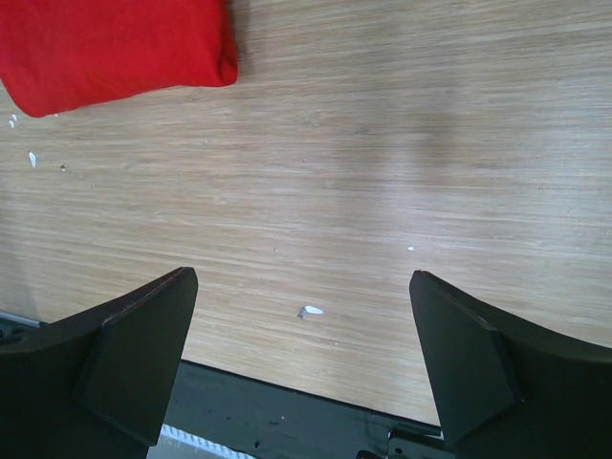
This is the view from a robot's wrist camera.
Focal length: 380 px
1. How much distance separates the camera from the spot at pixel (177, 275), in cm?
About 13.0 cm.
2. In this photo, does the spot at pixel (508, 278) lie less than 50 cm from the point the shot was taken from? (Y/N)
Y.
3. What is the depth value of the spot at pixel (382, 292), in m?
About 0.292 m.
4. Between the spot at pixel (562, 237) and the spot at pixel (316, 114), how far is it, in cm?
About 18.0 cm.
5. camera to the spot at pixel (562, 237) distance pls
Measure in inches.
About 9.1 in.
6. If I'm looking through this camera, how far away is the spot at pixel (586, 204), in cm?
About 22.1 cm.
